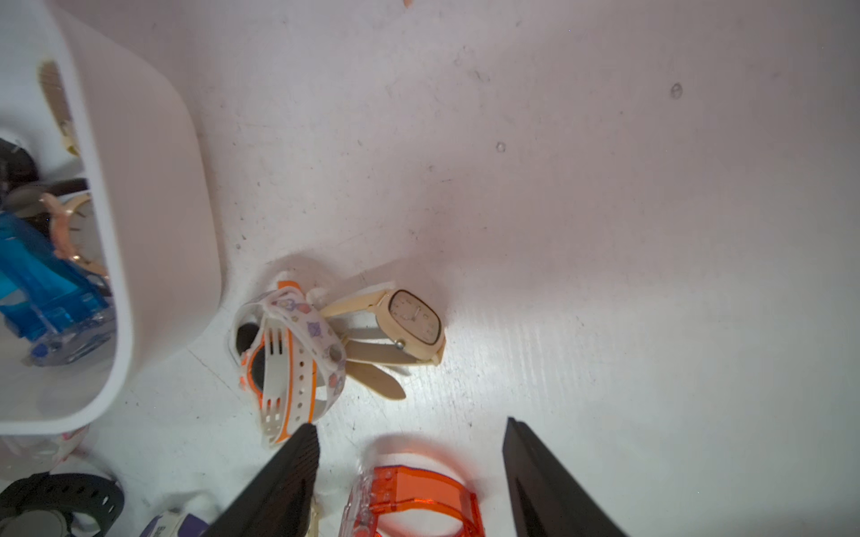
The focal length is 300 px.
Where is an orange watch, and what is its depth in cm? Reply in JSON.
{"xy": [409, 488], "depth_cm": 15.7}
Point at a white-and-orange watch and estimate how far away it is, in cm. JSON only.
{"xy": [274, 368], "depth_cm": 15.1}
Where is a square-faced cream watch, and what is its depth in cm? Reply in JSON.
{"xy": [414, 317], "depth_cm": 14.2}
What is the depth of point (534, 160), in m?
0.145
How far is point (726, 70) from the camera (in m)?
0.132
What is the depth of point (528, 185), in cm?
14.7
